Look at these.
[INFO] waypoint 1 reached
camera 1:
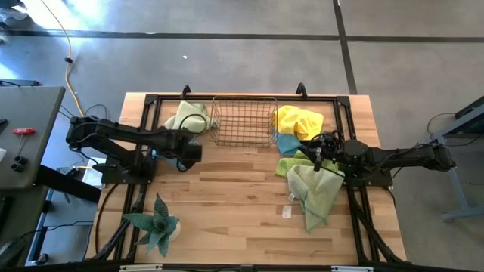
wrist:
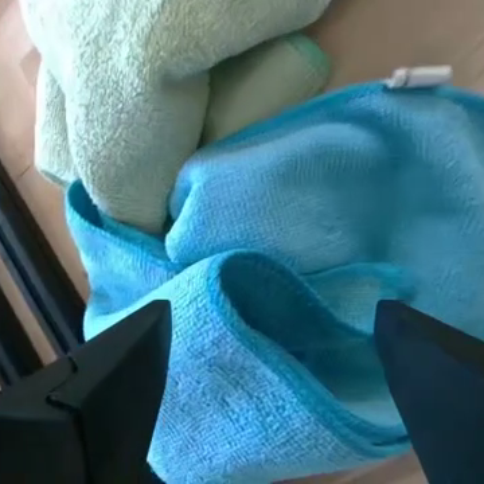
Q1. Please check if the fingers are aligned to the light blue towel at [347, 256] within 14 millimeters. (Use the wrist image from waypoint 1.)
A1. no

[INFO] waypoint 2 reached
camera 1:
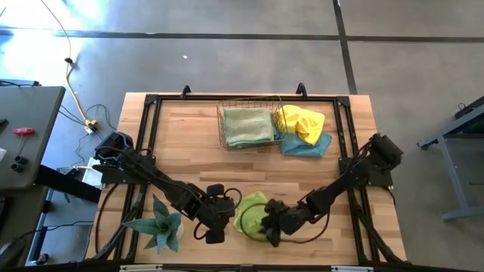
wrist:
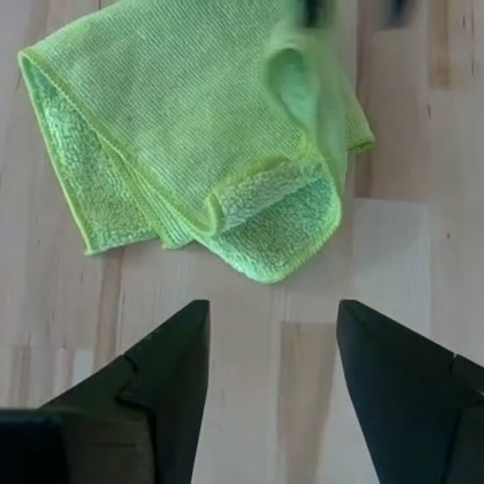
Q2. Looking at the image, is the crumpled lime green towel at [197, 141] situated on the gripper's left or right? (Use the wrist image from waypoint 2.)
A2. left

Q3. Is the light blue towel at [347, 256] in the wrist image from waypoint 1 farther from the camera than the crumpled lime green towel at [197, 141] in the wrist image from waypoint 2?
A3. no

